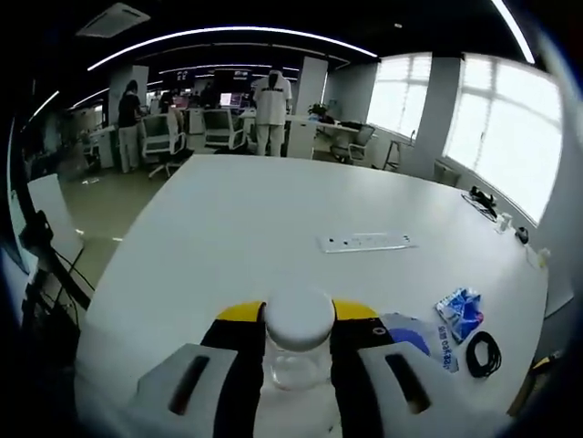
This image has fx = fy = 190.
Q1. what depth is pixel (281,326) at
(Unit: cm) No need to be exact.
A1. 9 centimeters.

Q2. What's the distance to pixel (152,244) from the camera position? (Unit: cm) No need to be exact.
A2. 31 centimeters.

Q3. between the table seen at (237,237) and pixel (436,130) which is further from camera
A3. Pixel (436,130).

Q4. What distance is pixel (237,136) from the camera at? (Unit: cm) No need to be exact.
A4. 235 centimeters.

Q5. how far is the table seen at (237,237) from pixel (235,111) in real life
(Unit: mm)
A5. 2786 millimeters.

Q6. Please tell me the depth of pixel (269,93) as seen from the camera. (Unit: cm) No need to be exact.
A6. 207 centimeters.

